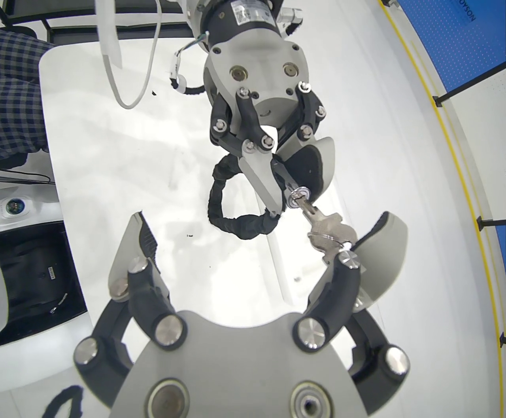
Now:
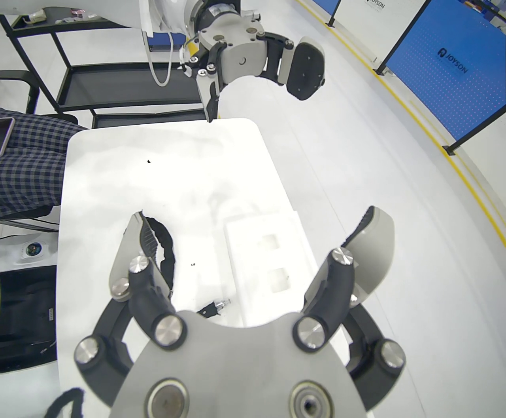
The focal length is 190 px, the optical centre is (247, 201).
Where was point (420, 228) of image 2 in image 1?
[400, 177]
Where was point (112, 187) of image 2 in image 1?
[113, 127]
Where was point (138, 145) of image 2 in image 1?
[135, 70]
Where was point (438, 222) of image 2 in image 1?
[416, 172]
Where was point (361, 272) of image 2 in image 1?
on the gripper
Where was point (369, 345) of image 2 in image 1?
on the gripper
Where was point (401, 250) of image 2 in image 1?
[381, 196]
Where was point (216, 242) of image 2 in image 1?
[246, 195]
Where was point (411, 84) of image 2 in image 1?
[416, 22]
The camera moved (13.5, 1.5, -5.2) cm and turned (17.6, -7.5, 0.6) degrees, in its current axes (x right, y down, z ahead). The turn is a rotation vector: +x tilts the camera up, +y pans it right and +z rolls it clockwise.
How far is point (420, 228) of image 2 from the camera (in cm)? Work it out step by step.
Match in image 1: (400, 177)
Lens distortion: too large to triangulate
Estimated depth ≈ 144.2 cm
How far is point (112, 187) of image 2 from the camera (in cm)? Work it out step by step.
Match in image 1: (113, 127)
Lens distortion: small
Without the rotation = (113, 127) rotated by (-17.6, 7.5, -0.6) degrees = (154, 193)
Shift in x = 154 − 112 = 42 px
Pixels from centre = 154 − 247 = -93 px
Depth = (focal length × move right − pixels from centre × move ahead) ÷ shift = (190 × 13.5 − (-93) × (-5.2)) ÷ 42 = (2565 − 483.6) ÷ 42 = 2081.4 ÷ 42 = 49.6 cm
